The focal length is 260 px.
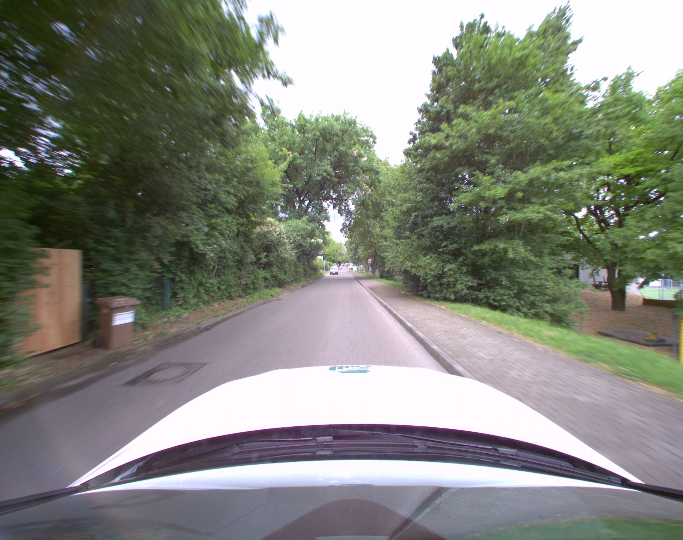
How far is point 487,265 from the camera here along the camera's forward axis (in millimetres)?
10486

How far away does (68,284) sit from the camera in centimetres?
463

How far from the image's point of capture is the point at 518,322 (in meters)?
6.03

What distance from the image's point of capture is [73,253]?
184 inches

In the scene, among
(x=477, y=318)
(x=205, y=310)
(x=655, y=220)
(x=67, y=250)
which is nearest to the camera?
(x=67, y=250)

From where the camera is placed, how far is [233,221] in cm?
888

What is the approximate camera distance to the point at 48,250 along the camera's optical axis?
416 centimetres

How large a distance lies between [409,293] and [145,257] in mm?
12327

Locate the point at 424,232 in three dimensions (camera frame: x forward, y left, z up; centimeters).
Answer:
(1148, -353, 161)

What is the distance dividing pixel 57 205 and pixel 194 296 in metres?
4.31

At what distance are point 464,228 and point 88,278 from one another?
11170 millimetres

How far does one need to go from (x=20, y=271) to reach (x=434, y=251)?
38.5 feet

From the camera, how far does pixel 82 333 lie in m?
4.89

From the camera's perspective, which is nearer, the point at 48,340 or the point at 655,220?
the point at 48,340

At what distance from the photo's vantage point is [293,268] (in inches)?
838

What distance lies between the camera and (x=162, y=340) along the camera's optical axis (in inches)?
213

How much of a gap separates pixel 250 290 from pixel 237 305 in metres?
2.89

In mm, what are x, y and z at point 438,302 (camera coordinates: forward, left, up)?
(11022, -3956, -1431)

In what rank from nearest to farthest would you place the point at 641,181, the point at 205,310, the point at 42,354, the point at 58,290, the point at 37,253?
1. the point at 37,253
2. the point at 42,354
3. the point at 58,290
4. the point at 205,310
5. the point at 641,181

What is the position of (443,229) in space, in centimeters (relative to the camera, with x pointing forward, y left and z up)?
(1052, -402, 157)

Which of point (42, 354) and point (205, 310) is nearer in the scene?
point (42, 354)

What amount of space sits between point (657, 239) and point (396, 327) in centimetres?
1138
